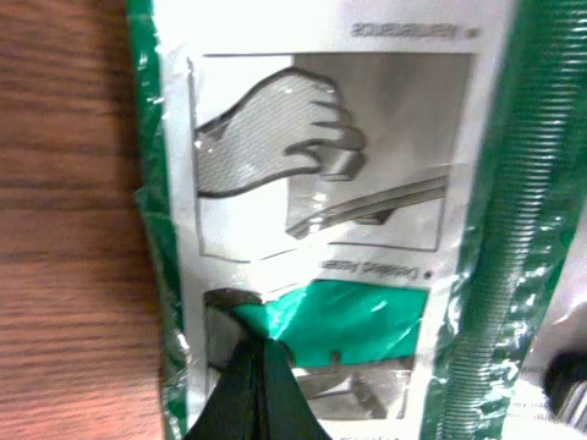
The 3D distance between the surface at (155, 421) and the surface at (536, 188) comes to 4.1 inches.
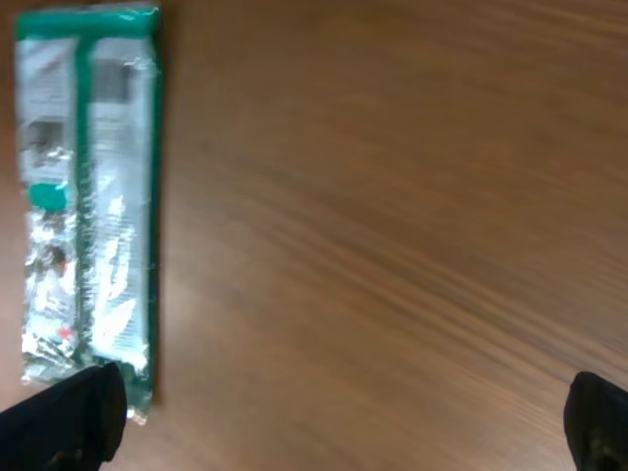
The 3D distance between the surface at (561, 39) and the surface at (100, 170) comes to 12.5 inches.
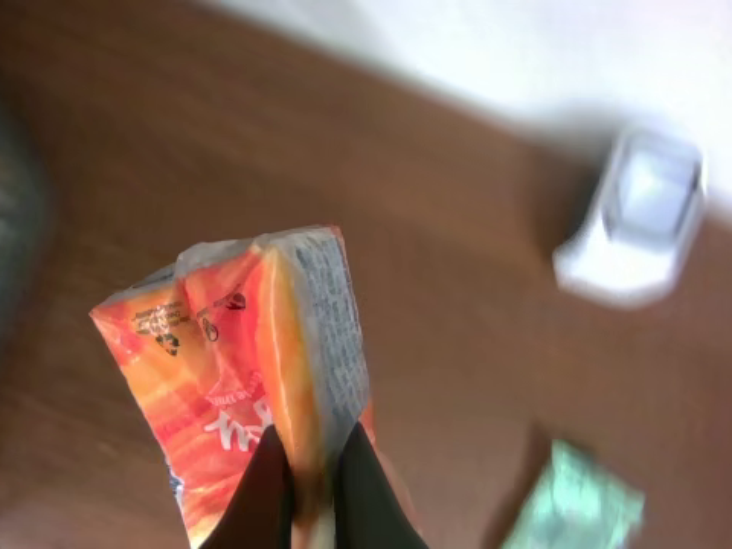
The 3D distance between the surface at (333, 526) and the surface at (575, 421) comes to 20.1 inches.
